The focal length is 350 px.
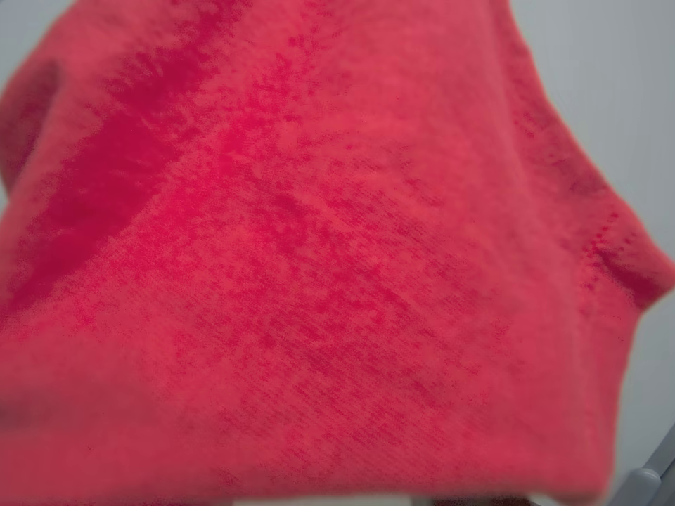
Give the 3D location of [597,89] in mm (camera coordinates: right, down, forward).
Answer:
(330, -208, 453)

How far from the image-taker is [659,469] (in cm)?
54.1

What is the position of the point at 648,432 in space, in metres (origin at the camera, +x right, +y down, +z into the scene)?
(0.469, 0.271, 0.535)

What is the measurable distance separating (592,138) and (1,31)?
751mm

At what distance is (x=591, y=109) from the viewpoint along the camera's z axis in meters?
0.46

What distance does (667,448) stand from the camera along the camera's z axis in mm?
532

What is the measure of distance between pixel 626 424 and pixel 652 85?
19.02 inches

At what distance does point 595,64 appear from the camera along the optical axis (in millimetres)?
446

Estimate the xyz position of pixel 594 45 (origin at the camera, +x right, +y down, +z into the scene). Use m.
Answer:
(0.320, -0.259, 0.440)

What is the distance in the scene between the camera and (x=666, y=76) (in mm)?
426

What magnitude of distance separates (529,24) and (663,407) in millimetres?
573

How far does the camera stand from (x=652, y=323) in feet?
1.64

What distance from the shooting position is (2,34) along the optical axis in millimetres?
360

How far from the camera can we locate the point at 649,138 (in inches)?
17.74

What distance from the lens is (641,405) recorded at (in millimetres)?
530
